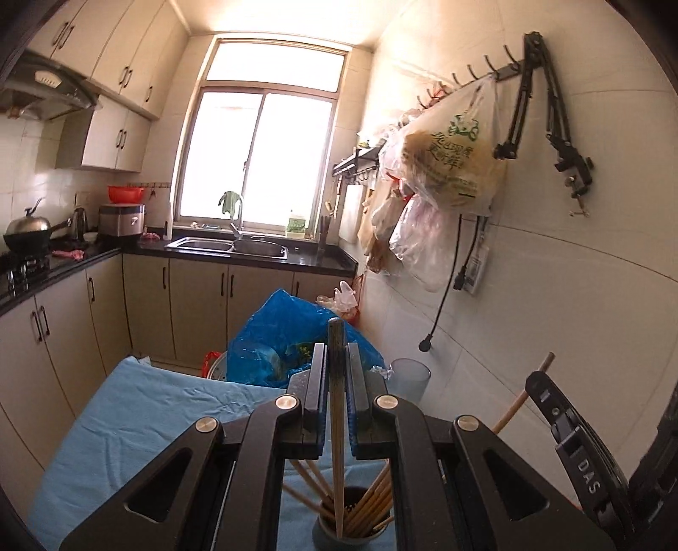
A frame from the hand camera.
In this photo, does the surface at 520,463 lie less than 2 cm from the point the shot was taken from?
No
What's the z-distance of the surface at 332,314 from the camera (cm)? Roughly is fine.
84 cm, roughly.
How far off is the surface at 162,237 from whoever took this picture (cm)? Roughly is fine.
The surface at 162,237 sits about 151 cm away.
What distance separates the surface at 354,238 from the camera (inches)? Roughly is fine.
I'd estimate 59 in.
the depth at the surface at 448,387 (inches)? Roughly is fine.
It's about 23 in away.
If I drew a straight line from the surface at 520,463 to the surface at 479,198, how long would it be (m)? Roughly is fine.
Around 0.52 m, point to point.
